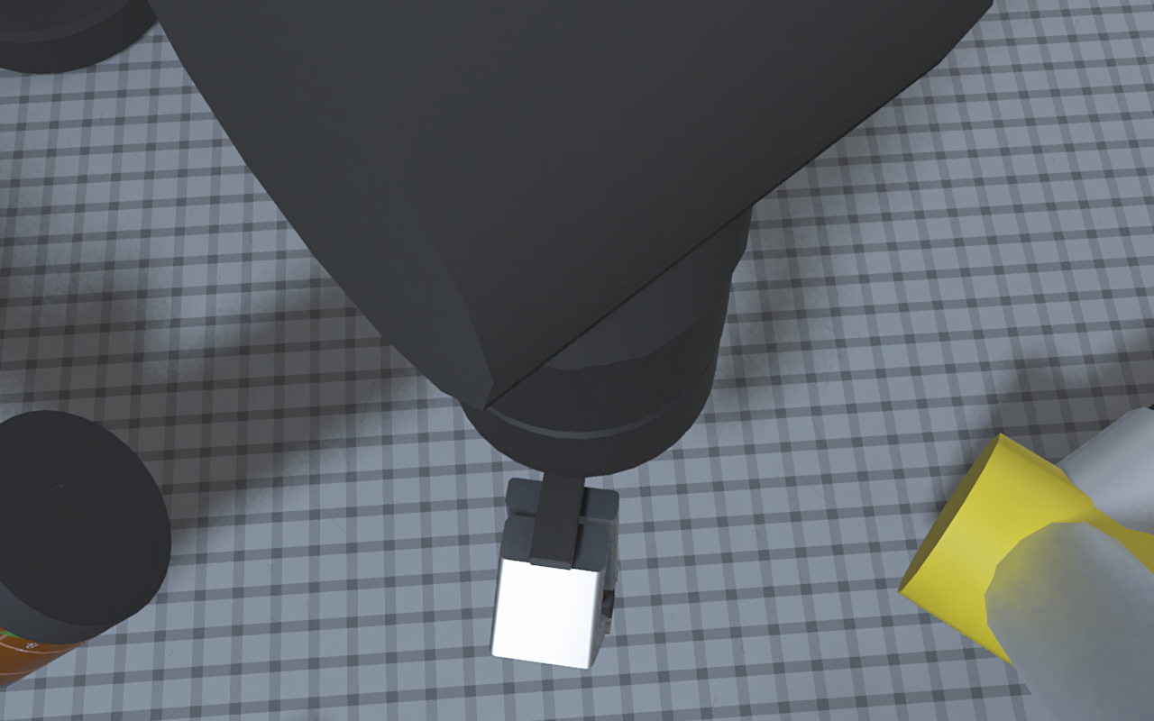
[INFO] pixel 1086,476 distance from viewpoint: 49.6 cm
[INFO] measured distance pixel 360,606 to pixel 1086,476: 31.1 cm
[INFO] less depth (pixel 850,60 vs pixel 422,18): pixel 422,18
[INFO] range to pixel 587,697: 57.5 cm
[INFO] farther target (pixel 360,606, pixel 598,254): pixel 360,606
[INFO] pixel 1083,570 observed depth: 43.6 cm
